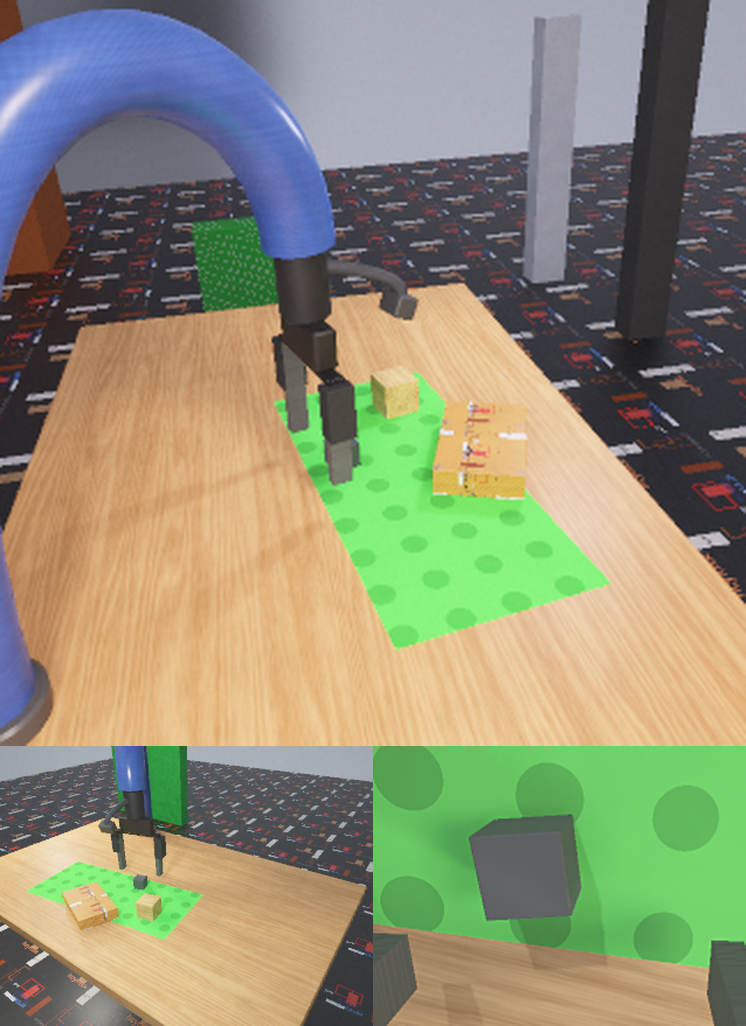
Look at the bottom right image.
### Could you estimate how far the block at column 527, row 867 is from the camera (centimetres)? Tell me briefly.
Estimated at 16.5 centimetres.

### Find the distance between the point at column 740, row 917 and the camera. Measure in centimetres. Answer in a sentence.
The point at column 740, row 917 sits about 18.9 centimetres away.

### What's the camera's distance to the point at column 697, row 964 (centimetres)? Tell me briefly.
19.9 centimetres.

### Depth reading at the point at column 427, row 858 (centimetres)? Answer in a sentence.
The depth is 20.3 centimetres.

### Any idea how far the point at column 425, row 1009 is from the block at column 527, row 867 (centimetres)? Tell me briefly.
roughly 10.3 centimetres

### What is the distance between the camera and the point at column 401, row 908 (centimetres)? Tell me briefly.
21.3 centimetres or so.

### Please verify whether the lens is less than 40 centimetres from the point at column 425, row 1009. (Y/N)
Y.

